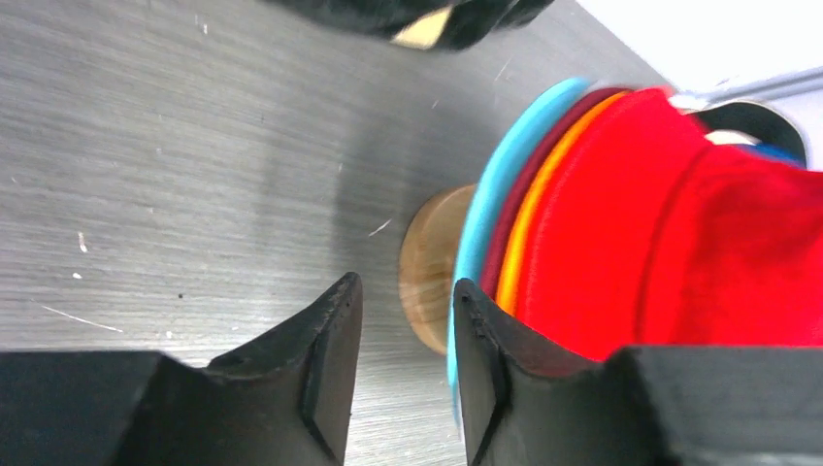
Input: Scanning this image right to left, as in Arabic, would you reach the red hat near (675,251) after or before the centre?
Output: Before
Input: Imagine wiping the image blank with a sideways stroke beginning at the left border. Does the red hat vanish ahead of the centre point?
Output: No
